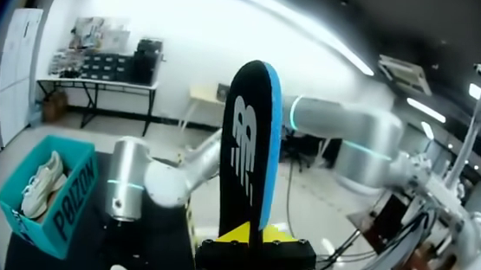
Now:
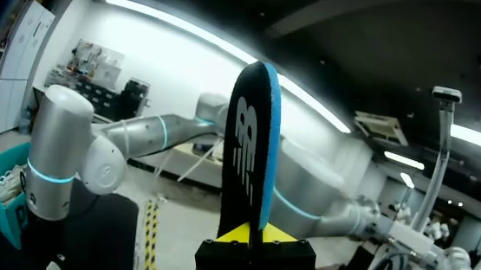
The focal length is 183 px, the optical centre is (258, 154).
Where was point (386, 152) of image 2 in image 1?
[408, 99]
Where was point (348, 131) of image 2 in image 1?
[372, 73]
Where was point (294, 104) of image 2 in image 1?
[315, 44]
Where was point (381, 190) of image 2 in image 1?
[402, 137]
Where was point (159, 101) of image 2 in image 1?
[176, 52]
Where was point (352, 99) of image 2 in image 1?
[376, 41]
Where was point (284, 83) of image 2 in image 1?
[306, 24]
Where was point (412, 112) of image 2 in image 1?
[437, 64]
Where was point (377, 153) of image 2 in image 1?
[399, 98]
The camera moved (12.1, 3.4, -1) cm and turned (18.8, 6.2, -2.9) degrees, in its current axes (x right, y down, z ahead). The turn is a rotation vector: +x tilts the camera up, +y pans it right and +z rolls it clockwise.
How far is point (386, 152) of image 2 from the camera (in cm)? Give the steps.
In image 1: (408, 99)
Lens distortion: too large to triangulate
Depth ~ 396.2 cm
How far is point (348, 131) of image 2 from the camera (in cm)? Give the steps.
In image 1: (372, 73)
Lens distortion: too large to triangulate
Depth ~ 397.5 cm
